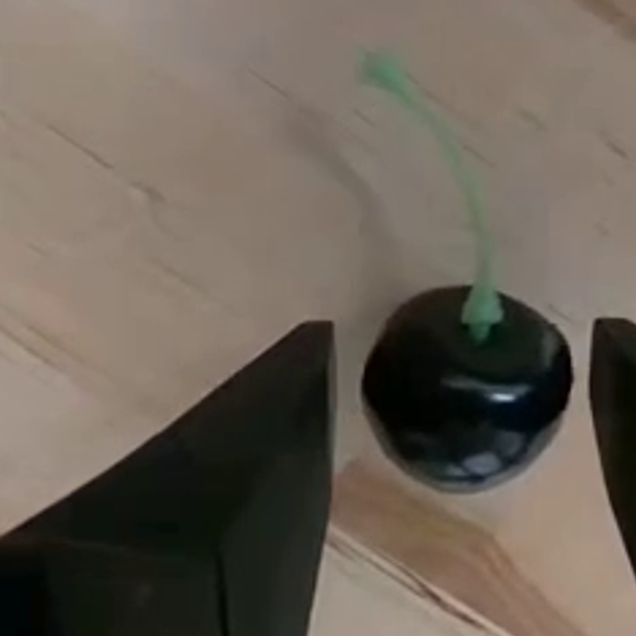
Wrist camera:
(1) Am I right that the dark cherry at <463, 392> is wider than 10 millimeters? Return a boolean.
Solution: True
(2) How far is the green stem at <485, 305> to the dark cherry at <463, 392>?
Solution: Roughly 1.1 centimeters.
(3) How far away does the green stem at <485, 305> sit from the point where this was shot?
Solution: I'd say 10.7 centimeters.
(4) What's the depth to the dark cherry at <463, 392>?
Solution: About 10.2 centimeters from the camera.
